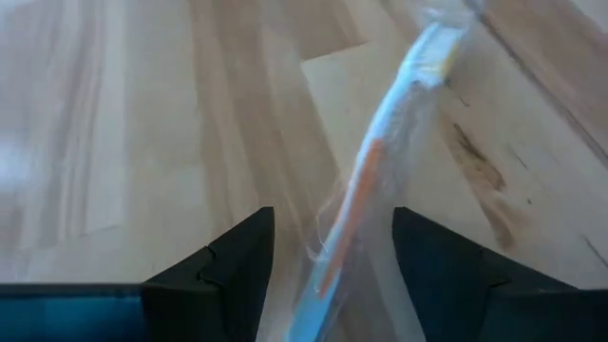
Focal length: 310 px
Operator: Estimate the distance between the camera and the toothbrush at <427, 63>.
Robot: 5.0 inches
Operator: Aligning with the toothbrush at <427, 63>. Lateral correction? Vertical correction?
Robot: right by 1.6 inches and up by 2.2 inches
